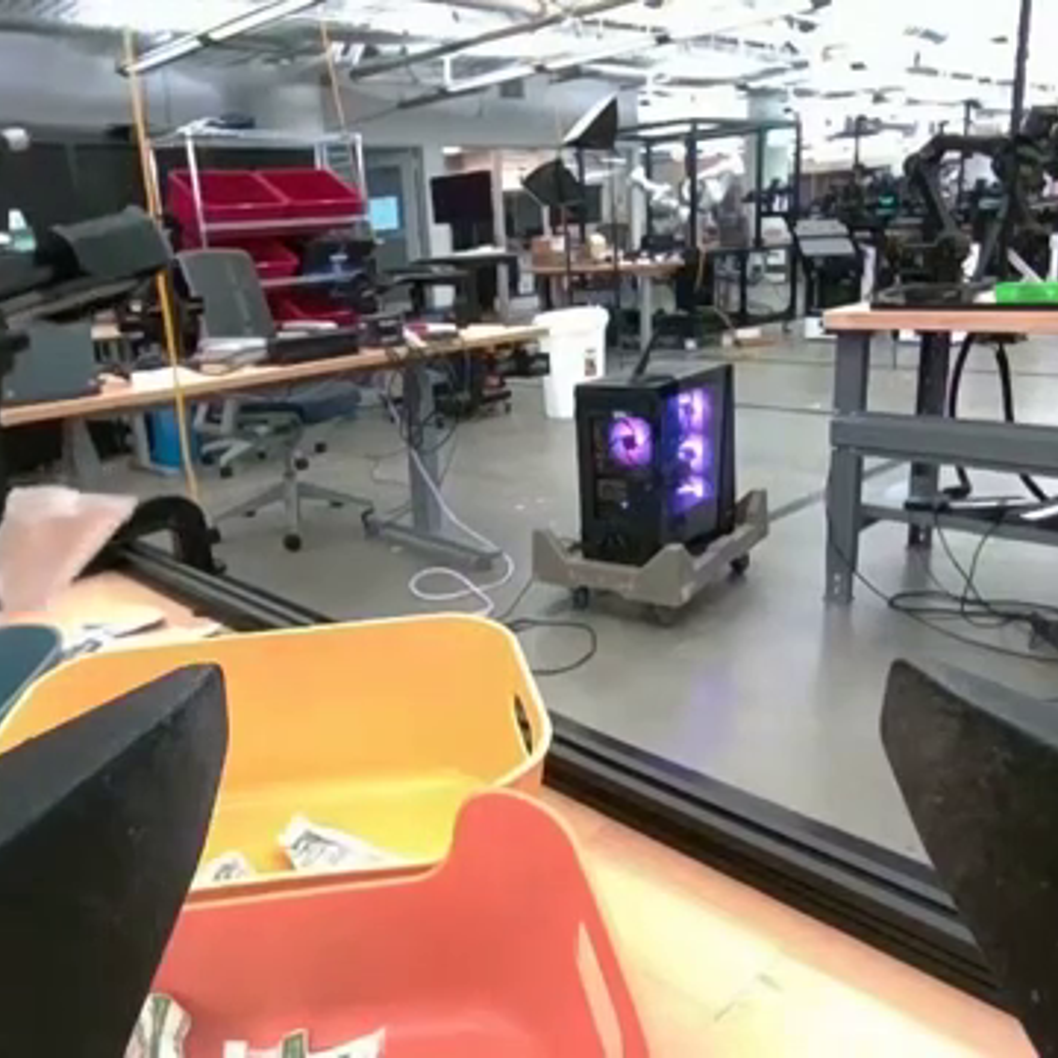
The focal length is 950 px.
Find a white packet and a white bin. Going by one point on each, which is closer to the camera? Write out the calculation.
White packet: pixel (60, 524), depth ≈ 29.9 cm
White bin: pixel (577, 324), depth ≈ 402.3 cm
Compare the depths: 29.9 < 402.3
Closer: white packet
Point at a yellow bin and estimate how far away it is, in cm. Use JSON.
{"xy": [386, 715], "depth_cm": 44.6}
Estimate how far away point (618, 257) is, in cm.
499.5
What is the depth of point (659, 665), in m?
2.442
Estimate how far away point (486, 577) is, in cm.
312.3
